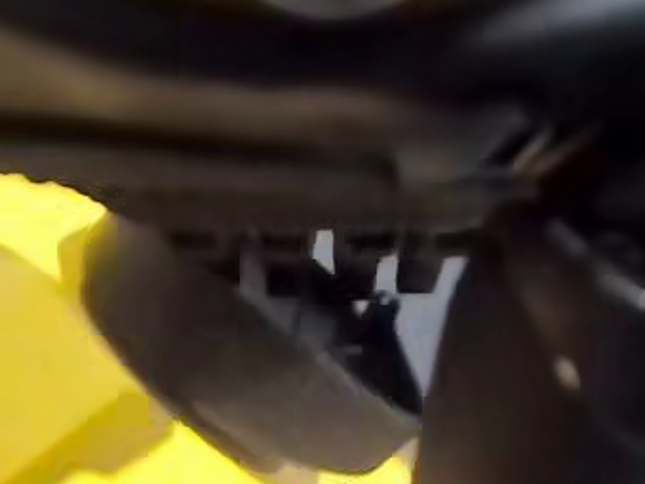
### What distance is there between the spot at (65, 208) and the spot at (141, 338) in centimetres?
~11.2 cm.

### Is distance camera to the spot at (141, 338) smaller than 8.9 cm?
No.

### Which is closer to the camera if you compare the spot at (295, 206) and the spot at (39, 429)?
The spot at (295, 206).

### What is the distance between the camera and the spot at (448, 180) in centimetres?
~5.5 cm.

### What distance separates the spot at (130, 313) from the spot at (638, 233) in centimetres?
~11.7 cm.

### What's the length of the vector from the spot at (39, 429) to the spot at (295, 206) in centimetres?
~10.9 cm.

### closer to camera: the spot at (130, 313) or the spot at (638, 233)?
The spot at (638, 233).

### Estimate the distance from the camera to the spot at (65, 208). Use centimetres.
~22.9 cm.

